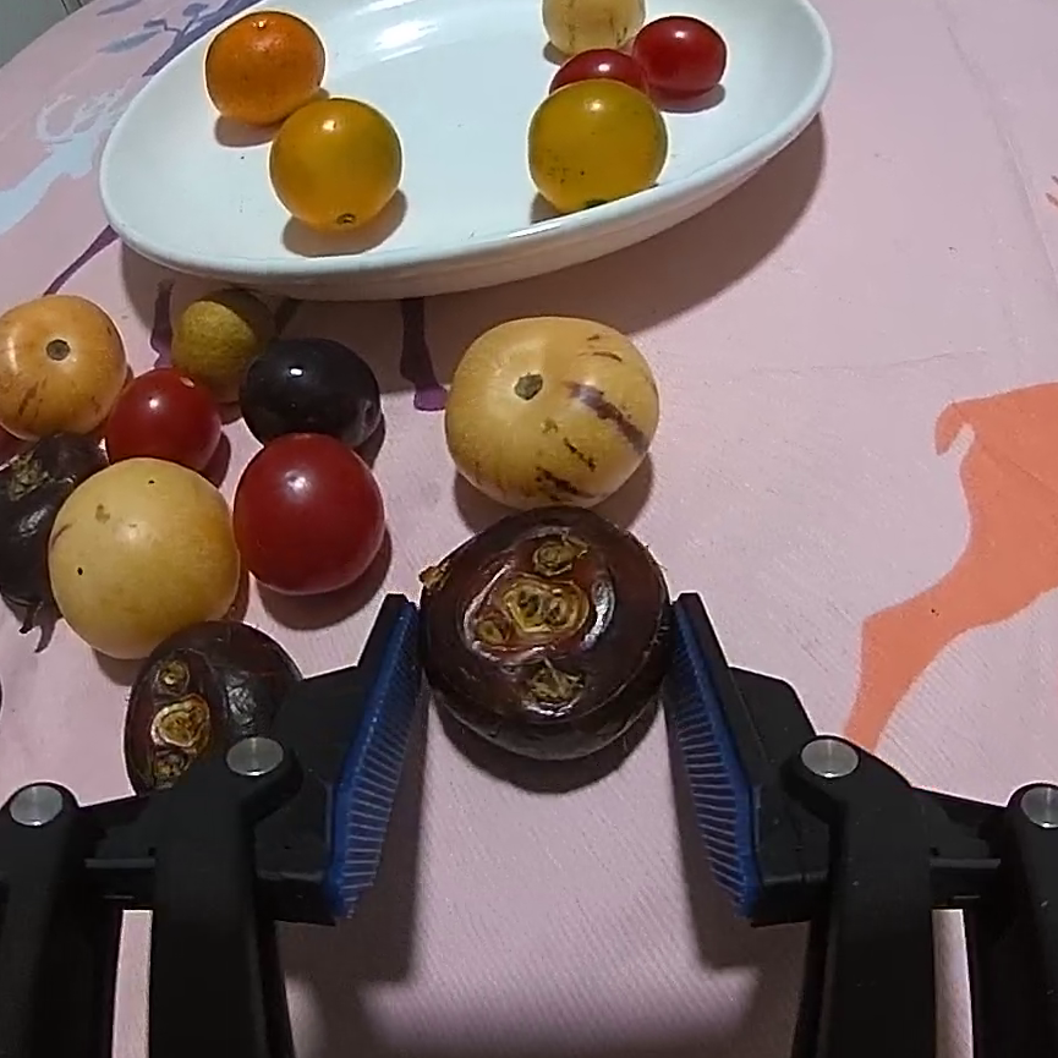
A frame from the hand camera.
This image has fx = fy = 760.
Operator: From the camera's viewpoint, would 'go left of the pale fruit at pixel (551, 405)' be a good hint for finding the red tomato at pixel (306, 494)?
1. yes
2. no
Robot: 1. yes
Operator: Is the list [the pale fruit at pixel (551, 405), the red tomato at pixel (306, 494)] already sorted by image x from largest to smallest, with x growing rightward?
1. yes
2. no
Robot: 1. yes
